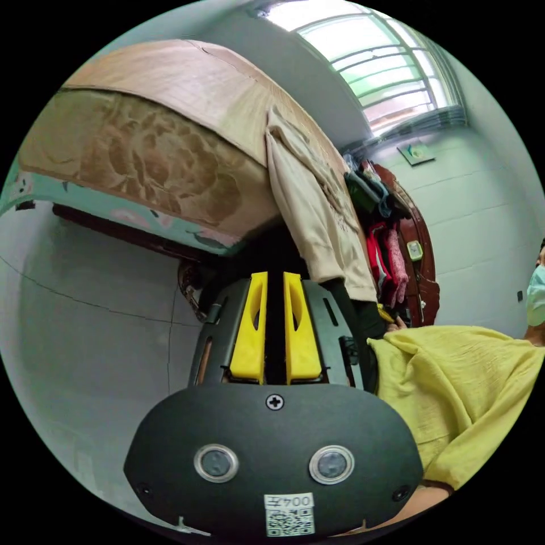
What's the length of the vector from point (231, 206) to point (402, 185) in inches? Roughly is fine. Number only. -> 101
Can you tell me whether point (336, 148) or point (161, 372) is closer to the camera? -> point (161, 372)
depth of point (402, 185)
[inches] Roughly is fine. Number only. -> 62
camera to point (231, 206) distance pls
[inches] Roughly is fine. Number only. -> 11
Can you estimate how far point (372, 184) is from point (336, 148) in inches? Roughly is fine. Number only. -> 68
How far back from point (160, 340) is point (372, 184) along the optical axis in inches? Roughly is fine. Number only. -> 19
